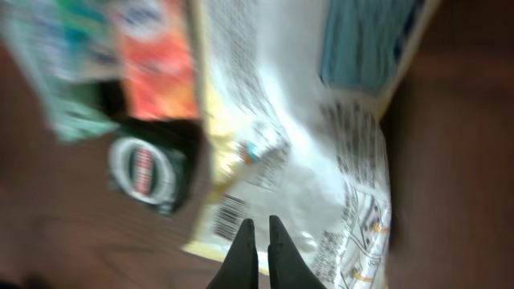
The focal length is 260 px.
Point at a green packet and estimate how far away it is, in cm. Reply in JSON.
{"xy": [152, 153], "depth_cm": 19.0}
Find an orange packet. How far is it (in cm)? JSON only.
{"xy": [150, 22], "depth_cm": 14.8}
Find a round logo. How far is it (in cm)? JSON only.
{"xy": [141, 168], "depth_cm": 20.0}
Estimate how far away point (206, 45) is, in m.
0.132
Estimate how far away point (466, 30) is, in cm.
12.4
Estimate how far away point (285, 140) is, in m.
0.137
